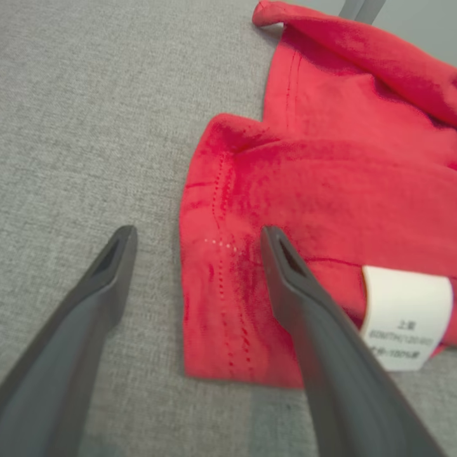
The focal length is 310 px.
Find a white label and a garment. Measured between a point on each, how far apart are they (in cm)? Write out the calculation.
White label: at (407, 316), depth ≈ 8.5 cm
Garment: at (407, 183), depth ≈ 10.0 cm
Offset across the image ≈ 4.1 cm
Depth offset = 10.0 − 8.5 = 1.5 cm
Straight-line distance = √(offset across the image² + depth offset²) = √(4.1² + 1.5²) = 4.4 cm
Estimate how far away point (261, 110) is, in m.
0.158
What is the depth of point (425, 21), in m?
0.538
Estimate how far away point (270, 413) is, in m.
0.085
